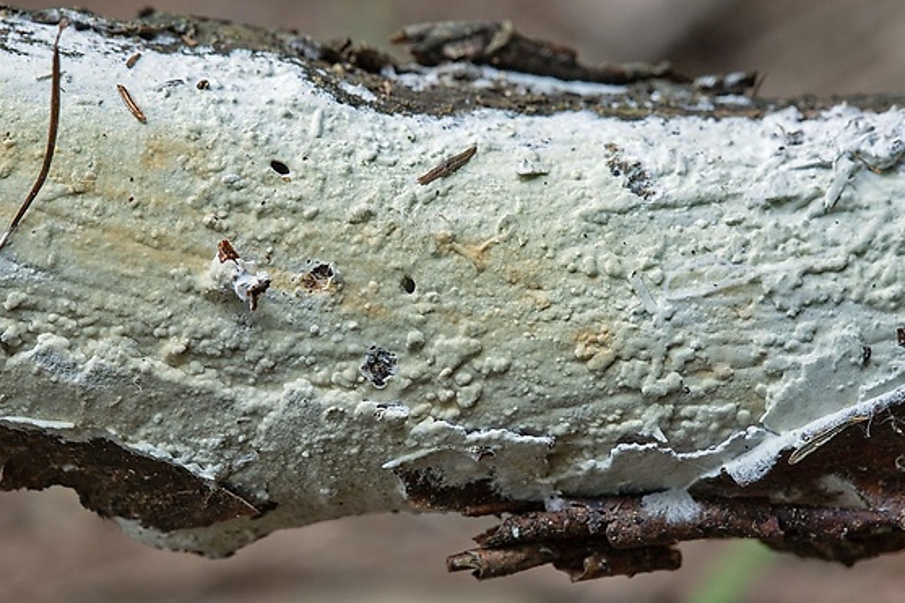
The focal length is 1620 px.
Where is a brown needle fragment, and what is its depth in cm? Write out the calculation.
Location: (49, 138)
Edges: (0, 249), (67, 20)
Apparent size = √((67 − 0)² + (249 − 20)²) = 239 px
Actual size ≈ 1.5 cm
Distance from the camera = focal length × actual size / apparent size = 1620 × 1.5 / 239 = 10.2 cm
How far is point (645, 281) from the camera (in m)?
0.10
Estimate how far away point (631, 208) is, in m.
0.10
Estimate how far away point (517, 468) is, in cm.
10.8
